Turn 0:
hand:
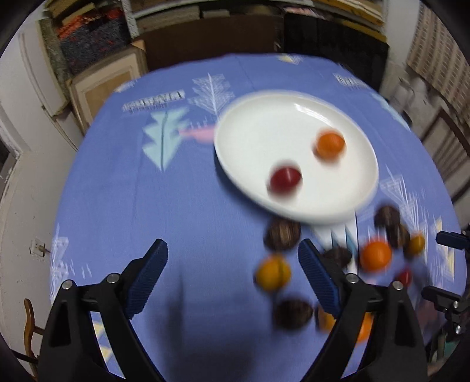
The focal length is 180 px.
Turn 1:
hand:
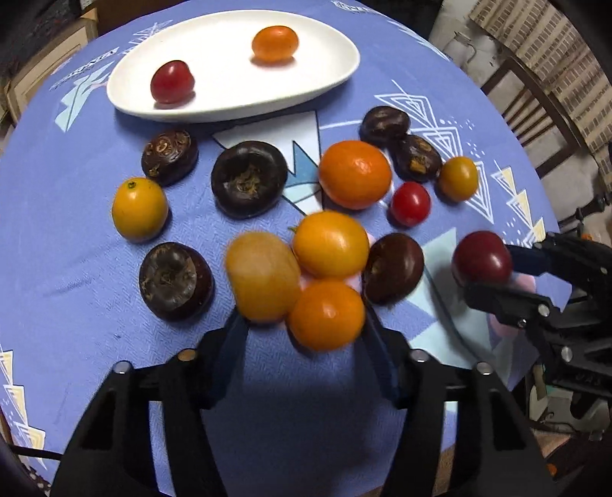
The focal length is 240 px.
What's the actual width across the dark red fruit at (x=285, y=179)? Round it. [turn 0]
3 cm

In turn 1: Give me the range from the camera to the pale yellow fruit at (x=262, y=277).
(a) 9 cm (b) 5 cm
(a) 9 cm

